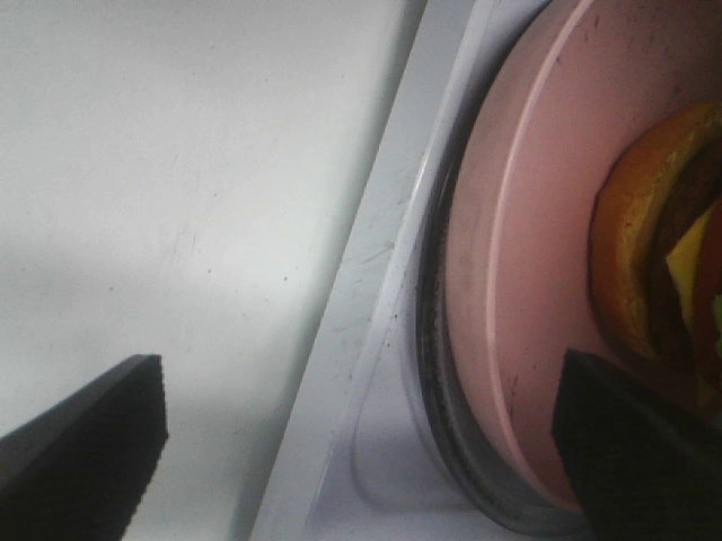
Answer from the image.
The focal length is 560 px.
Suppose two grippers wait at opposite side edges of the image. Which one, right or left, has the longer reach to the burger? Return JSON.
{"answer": "left"}

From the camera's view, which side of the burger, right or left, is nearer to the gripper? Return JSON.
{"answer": "left"}

